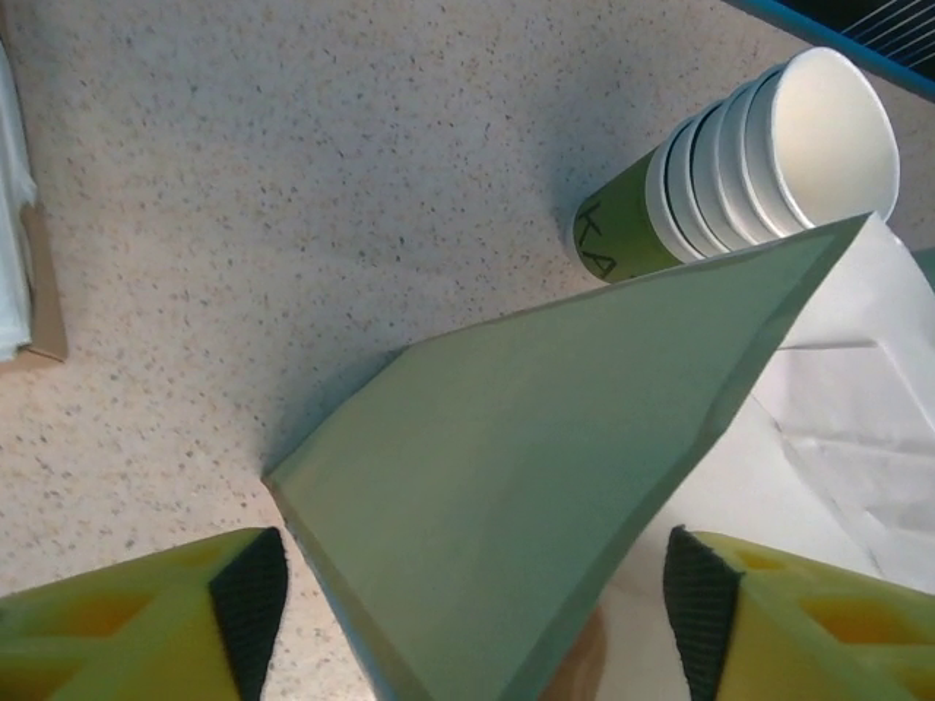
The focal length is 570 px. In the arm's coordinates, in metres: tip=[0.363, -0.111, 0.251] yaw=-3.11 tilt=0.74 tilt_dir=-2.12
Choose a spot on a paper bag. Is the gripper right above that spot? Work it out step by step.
Paper bag: at (465, 504)
Going straight down, the gripper lands at: (475, 558)
Offset right in the picture ≈ 0.007 m
Offset up in the picture ≈ 0.006 m
Picture right, in the arm's axes = (cos(yaw), sin(yaw)) = (cos(-3.11), sin(-3.11)) = (-1.000, -0.032)
Picture up, in the arm's axes = (-sin(yaw), cos(yaw)) = (0.032, -1.000)
Move = offset right × picture right + offset up × picture up = 0.007 × (-1.000, -0.032) + 0.006 × (0.032, -1.000) = (-0.007, -0.006) m
Goal = tip + move = (0.363, -0.111) + (-0.007, -0.006) = (0.356, -0.117) m
Length of the move = √((-0.007)² + (-0.006)²) = 0.009 m
Lined up (within 0.02 m)? 0.009 < 0.02, so yes
